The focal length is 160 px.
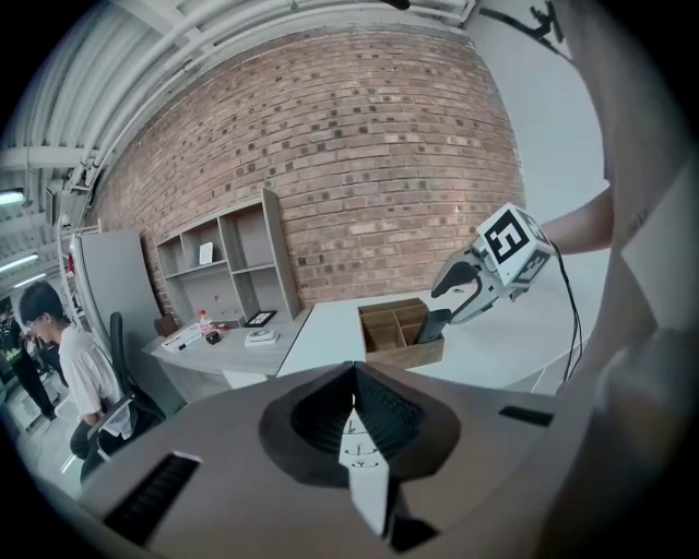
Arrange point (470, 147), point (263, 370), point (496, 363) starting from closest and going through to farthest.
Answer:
point (496, 363) → point (263, 370) → point (470, 147)

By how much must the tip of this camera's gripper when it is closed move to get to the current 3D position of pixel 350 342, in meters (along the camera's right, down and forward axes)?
(-0.010, 0.148, 0.410)

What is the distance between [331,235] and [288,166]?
1.299 ft

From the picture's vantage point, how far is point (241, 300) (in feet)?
2.425

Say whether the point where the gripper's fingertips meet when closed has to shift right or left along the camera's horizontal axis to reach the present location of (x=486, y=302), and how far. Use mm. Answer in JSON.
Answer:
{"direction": "right", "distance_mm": 198}

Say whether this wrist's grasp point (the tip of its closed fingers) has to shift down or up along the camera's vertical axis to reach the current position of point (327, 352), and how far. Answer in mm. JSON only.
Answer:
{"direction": "down", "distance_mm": 166}

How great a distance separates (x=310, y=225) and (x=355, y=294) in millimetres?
405

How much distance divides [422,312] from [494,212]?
767 mm

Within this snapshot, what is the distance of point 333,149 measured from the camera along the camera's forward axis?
63.6 cm

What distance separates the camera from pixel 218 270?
816mm

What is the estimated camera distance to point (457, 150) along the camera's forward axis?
23.73 inches

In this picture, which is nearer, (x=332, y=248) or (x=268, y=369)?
(x=268, y=369)

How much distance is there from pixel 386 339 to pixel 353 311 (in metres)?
0.280

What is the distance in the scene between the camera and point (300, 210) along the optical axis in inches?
28.56

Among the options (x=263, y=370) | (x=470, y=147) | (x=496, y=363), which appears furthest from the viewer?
(x=470, y=147)

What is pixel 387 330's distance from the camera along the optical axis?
45.0 cm

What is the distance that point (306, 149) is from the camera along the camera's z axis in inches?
25.09

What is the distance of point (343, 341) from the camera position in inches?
20.74

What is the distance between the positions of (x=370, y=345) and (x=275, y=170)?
859 mm

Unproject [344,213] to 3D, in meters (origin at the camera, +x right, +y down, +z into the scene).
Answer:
(-0.028, -0.311, 0.726)

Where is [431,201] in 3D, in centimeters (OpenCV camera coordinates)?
(38.3, -37.6, 69.1)

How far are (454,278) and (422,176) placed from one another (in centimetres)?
63.4

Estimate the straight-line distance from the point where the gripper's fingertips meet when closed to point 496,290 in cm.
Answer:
22.8

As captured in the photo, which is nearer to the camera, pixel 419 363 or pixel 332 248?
pixel 419 363

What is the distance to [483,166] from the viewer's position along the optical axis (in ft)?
2.015

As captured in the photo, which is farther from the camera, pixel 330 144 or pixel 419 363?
pixel 330 144

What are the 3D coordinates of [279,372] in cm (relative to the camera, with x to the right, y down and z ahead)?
(-20.3, 26.1, 41.1)
